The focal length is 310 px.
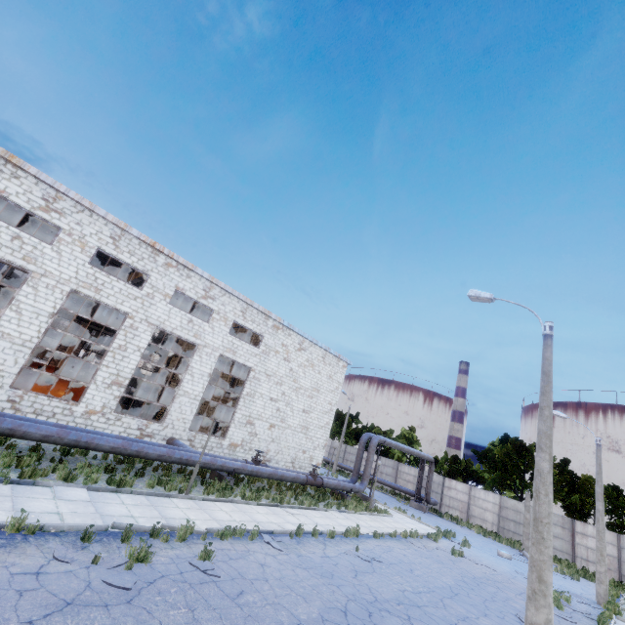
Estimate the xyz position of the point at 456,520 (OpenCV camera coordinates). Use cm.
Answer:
(1394, 2018, 3025)

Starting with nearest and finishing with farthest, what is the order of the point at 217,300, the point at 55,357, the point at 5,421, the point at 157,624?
1. the point at 157,624
2. the point at 5,421
3. the point at 217,300
4. the point at 55,357

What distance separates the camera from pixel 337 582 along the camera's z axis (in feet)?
31.8

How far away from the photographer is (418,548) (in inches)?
664

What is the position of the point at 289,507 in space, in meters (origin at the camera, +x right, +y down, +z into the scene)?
(-1.22, 10.32, 16.55)

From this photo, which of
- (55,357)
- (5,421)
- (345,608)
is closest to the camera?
(345,608)

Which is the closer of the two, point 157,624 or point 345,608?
point 157,624

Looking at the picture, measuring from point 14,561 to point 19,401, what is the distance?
36.3 ft

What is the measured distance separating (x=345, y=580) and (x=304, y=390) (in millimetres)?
16827

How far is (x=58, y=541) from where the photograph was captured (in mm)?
7215

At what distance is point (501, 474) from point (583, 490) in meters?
6.90

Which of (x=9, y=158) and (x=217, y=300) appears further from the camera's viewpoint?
(x=217, y=300)

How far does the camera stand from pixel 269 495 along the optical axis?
1688cm

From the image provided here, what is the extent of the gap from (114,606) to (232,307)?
17507 millimetres

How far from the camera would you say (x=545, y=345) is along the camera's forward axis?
9.20 m

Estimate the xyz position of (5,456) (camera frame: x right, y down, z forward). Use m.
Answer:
(-10.61, 4.98, 10.80)

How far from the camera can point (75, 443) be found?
39.6ft

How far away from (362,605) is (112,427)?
577 inches

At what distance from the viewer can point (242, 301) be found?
22.7m

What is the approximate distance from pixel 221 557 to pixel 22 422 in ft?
28.3

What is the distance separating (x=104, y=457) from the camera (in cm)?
1450

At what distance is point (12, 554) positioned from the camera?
630 cm

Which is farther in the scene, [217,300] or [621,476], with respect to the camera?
[621,476]
